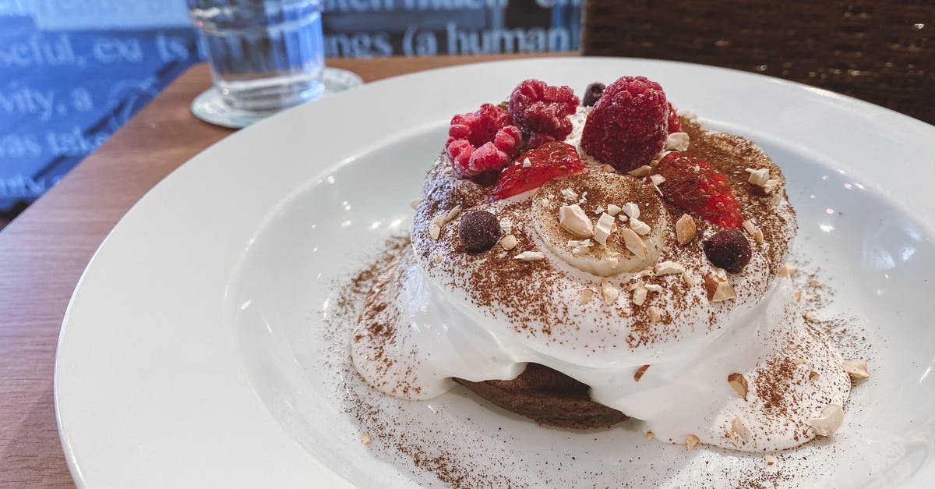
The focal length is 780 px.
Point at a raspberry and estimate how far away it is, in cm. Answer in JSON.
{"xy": [627, 124], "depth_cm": 19.9}
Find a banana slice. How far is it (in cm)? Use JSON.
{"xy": [605, 227], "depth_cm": 18.1}
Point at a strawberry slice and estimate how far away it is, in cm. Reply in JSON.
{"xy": [538, 168], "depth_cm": 20.1}
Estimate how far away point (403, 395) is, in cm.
21.2
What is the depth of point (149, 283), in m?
0.196
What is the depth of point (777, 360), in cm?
20.8
